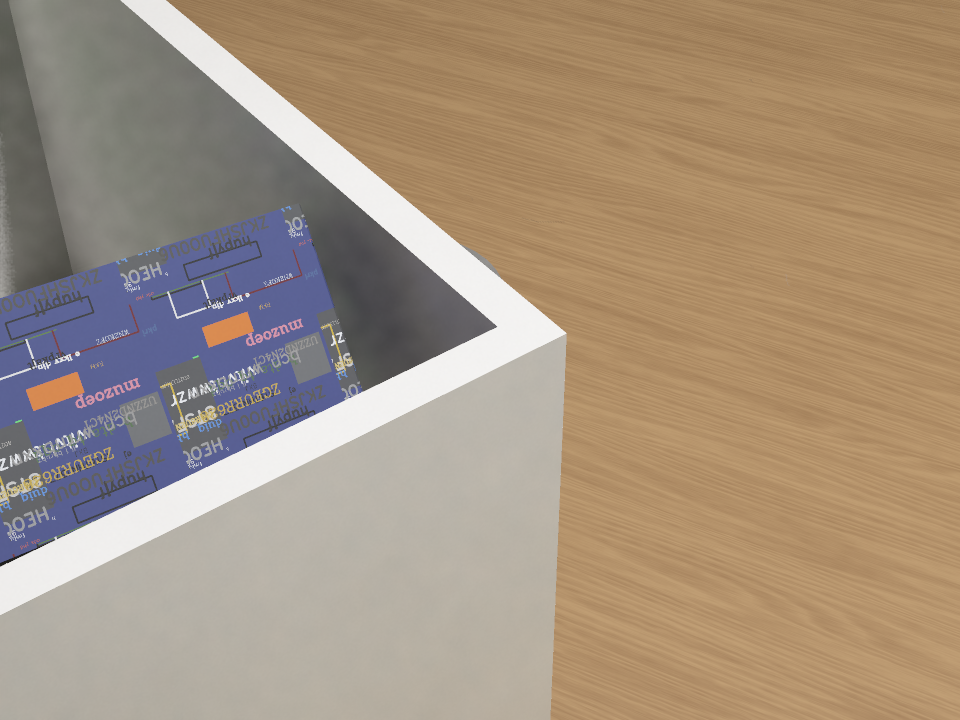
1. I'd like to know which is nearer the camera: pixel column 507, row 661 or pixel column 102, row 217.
Pixel column 507, row 661.
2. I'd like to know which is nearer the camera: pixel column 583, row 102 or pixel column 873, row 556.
Pixel column 873, row 556.
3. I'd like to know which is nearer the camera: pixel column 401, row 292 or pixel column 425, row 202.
Pixel column 401, row 292.
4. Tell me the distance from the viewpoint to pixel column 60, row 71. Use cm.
66.3 centimetres.
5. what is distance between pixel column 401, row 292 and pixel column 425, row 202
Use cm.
38.6 centimetres.
